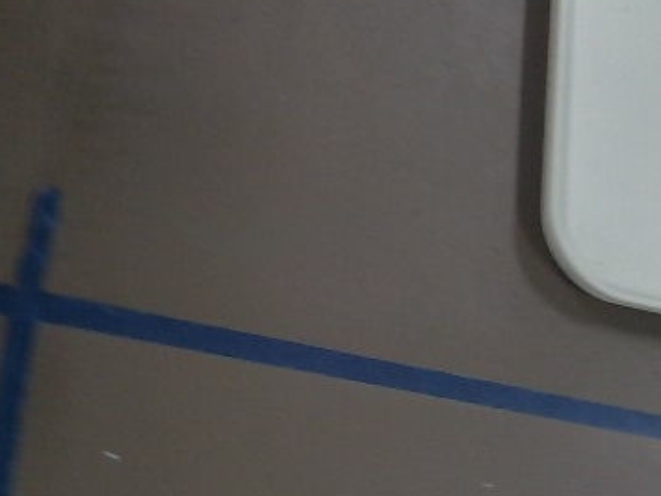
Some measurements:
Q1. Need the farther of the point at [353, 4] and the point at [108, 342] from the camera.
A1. the point at [353, 4]

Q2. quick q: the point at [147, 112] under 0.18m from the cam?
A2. no

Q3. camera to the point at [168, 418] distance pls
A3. ~0.285m

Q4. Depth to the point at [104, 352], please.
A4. ~0.285m

